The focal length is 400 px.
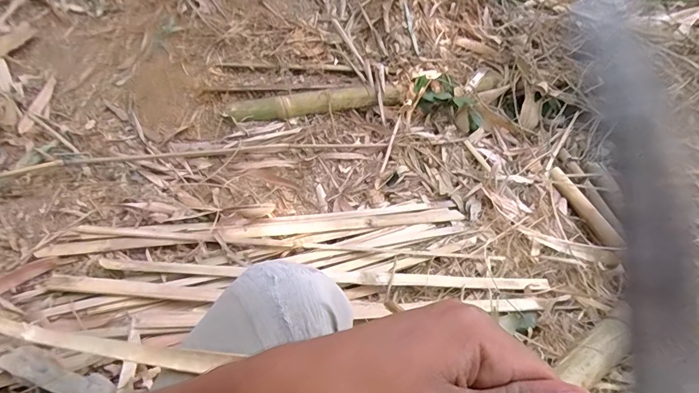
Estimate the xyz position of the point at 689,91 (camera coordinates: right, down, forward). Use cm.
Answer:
(115.3, -35.8, 134.8)

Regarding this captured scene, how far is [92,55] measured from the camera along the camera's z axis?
1.084m

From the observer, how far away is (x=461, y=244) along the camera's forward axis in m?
0.964

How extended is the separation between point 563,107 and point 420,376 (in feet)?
4.616

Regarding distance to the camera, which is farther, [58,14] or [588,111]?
[588,111]

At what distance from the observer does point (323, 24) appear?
1243 mm

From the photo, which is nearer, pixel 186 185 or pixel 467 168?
pixel 186 185

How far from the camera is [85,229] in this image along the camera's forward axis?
30.36 inches

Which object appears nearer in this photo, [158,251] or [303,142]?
[158,251]

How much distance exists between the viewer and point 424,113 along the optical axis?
4.128 ft

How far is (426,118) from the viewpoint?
1.252m

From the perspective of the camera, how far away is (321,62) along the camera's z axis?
1154 millimetres

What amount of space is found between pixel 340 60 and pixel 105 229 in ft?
2.528

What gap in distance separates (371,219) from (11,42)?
3.716 ft

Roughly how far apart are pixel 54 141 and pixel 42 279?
1.210 ft

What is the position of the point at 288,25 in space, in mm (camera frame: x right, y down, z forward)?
(-180, -502, 1168)

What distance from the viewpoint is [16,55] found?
1022 millimetres

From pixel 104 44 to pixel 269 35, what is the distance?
462 mm

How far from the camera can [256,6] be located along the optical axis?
45.32 inches

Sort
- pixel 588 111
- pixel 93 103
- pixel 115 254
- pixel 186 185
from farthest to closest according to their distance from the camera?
pixel 588 111 > pixel 93 103 > pixel 186 185 > pixel 115 254

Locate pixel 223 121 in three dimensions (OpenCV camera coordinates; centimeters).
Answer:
(-33.5, -19.9, 106.0)

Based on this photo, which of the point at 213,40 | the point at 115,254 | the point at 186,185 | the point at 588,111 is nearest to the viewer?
the point at 115,254

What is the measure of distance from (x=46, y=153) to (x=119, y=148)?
143 mm
